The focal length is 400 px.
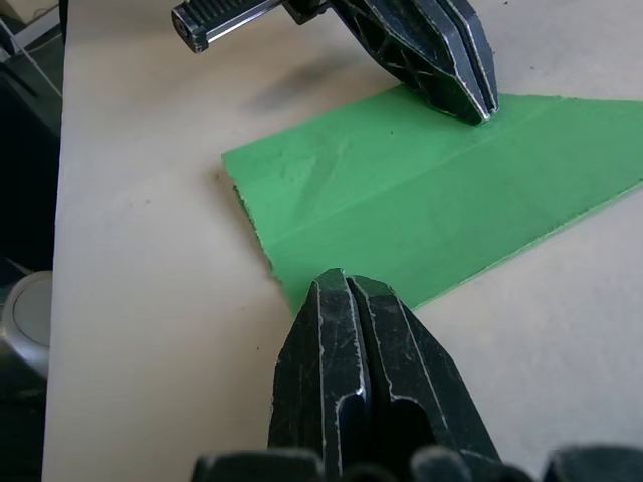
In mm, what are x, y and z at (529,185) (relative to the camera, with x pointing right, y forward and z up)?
(60, 112, 15)

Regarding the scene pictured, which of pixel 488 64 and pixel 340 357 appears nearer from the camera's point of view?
pixel 340 357

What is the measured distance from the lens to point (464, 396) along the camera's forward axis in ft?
0.200

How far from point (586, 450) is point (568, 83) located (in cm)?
12.6

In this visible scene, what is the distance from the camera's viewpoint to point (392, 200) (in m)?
0.120

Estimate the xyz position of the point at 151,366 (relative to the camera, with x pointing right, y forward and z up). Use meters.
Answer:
(-0.045, 0.104, -0.034)

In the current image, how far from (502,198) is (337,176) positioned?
5.0 centimetres

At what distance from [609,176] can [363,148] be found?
0.236ft

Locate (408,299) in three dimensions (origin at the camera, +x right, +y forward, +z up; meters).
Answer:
(0.022, 0.101, -0.016)

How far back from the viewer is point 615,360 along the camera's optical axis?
0.085m

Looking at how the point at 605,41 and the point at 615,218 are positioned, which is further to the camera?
the point at 605,41

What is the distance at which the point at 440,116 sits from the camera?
0.134 m

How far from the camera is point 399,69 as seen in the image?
0.437 ft

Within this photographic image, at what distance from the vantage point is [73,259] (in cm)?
13.3

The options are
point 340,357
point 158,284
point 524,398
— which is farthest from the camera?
point 158,284

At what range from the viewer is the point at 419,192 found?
119 mm

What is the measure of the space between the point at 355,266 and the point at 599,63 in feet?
0.372

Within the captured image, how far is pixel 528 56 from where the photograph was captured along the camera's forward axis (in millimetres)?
141

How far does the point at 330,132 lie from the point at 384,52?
32mm

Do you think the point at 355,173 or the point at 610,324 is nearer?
the point at 610,324

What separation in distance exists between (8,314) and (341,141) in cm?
22.0

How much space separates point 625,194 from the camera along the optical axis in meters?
0.105

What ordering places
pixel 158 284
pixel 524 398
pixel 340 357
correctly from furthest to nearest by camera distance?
pixel 158 284
pixel 524 398
pixel 340 357
